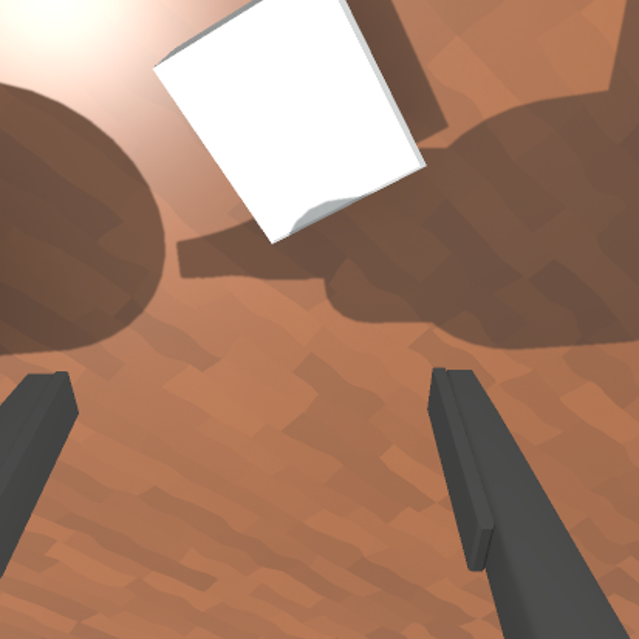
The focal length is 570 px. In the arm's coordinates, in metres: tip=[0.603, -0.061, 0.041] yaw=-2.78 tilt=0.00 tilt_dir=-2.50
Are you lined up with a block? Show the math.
Block: pixel (293, 104)
Spot straight below the gripper: (266, 266)
Gap right in the image ≈ 0.008 m
Gap up in the image ≈ 0.046 m
Image right, in the arm's axes = (cos(yaw), sin(yaw)) = (cos(-2.78), sin(-2.78)) = (-0.935, -0.354)
Image up, in the arm's axes = (-sin(yaw), cos(yaw)) = (0.354, -0.935)
Move = gap right * image right + gap up * image up = 0.008 * (-0.935, -0.354) + 0.046 * (0.354, -0.935) = (0.009, -0.046) m
New position = tip + move = (0.603, -0.061) + (0.009, -0.046) = (0.612, -0.107) m
Distance to move = sqrt(0.009^2 + (-0.046)^2) = 0.047 m
Lined up (within 0.02 m)? 0.047 >= 0.02, so no
